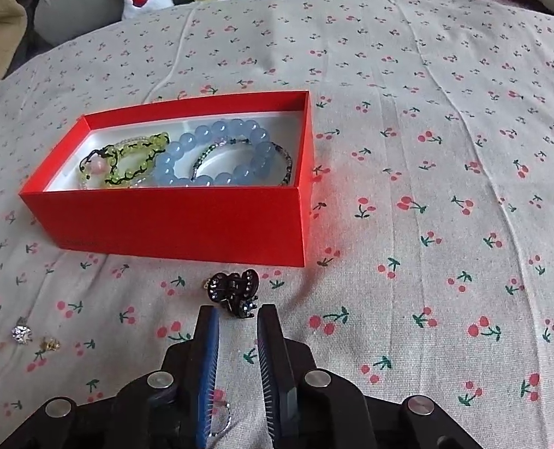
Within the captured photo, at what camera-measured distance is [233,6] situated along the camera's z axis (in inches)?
15.81

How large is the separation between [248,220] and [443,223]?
11.2cm

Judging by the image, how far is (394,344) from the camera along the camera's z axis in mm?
140

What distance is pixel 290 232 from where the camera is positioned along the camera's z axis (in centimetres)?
16.0

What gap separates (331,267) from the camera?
0.171 metres

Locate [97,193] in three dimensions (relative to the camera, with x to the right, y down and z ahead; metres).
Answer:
(-0.093, -0.016, 0.157)

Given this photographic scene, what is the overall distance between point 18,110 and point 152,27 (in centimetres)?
26.9

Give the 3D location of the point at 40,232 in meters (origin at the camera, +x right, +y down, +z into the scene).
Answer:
(-0.182, 0.006, 0.214)

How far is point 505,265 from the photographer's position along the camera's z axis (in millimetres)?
156

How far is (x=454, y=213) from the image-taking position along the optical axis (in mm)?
183

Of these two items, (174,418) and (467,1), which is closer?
(174,418)

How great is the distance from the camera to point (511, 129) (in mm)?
228

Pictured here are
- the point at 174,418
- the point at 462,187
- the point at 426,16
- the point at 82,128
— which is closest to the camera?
the point at 174,418

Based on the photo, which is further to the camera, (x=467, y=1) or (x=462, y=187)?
(x=467, y=1)

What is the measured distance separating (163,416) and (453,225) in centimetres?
17.6

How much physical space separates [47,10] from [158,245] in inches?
33.30

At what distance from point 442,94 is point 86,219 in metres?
0.307

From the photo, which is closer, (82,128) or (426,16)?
(82,128)

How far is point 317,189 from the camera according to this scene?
21.4 cm

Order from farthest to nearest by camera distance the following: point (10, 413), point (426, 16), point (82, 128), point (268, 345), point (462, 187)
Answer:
point (426, 16)
point (82, 128)
point (462, 187)
point (10, 413)
point (268, 345)

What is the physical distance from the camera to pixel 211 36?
379mm

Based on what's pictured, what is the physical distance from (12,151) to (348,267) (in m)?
0.412

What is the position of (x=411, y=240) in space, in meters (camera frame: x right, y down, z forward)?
(0.074, 0.008, 0.175)
